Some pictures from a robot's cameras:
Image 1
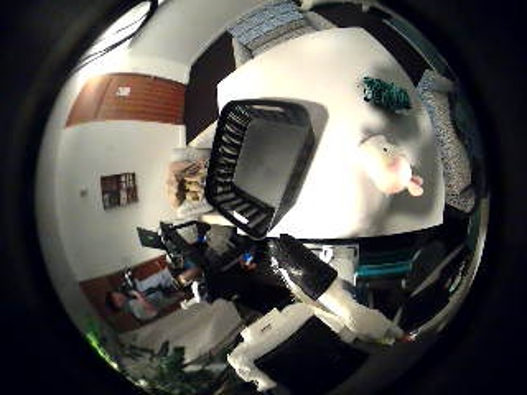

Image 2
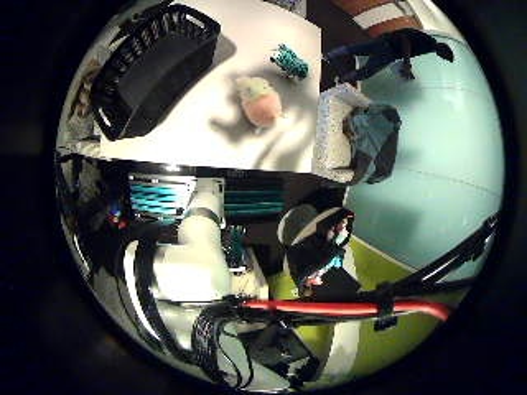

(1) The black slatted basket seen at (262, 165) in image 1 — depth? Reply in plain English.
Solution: Estimated at 444mm.
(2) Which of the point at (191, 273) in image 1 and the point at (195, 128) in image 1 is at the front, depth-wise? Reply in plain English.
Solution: I'd say the point at (191, 273) in image 1.
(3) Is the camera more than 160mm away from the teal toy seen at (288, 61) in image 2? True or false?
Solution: true
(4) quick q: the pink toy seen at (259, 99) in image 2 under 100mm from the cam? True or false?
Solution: false
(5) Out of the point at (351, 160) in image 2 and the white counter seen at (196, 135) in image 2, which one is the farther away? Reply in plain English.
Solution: Farther: the point at (351, 160) in image 2
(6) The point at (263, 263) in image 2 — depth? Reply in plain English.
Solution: 1377mm.
